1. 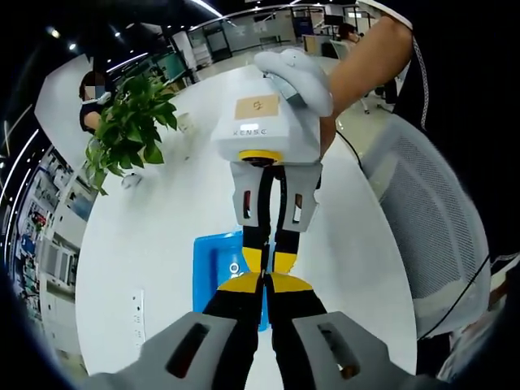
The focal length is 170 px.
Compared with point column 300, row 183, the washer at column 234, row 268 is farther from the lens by six inches.
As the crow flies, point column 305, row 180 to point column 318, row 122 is two inches.
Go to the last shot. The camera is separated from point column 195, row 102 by thirty-four inches.
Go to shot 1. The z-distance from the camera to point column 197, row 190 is seventeen inches.
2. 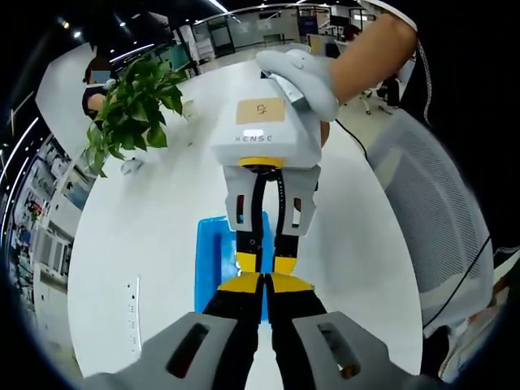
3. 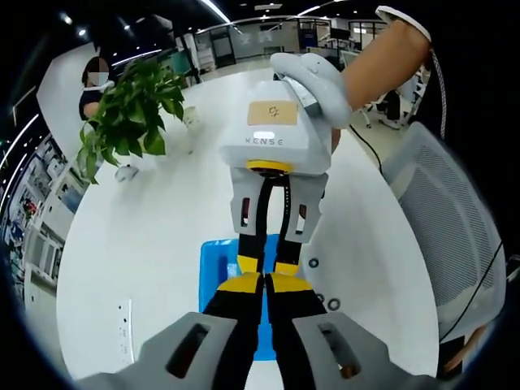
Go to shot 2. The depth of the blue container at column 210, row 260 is eleven inches.
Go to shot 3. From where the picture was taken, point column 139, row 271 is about ten inches away.
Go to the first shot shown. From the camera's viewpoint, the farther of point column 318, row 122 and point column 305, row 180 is point column 305, row 180.
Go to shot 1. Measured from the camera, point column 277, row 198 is fourteen inches away.
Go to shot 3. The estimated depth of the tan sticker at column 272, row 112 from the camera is three inches.
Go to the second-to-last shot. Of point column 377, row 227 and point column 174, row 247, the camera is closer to point column 377, row 227.
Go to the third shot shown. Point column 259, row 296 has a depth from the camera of three inches.
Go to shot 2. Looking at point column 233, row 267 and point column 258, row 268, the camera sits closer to point column 258, row 268.
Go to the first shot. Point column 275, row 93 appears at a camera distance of three inches.
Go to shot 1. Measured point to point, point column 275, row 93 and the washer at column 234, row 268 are twelve inches apart.
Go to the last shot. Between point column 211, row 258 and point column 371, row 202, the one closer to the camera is point column 211, row 258.
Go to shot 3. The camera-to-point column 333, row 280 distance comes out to nine inches.
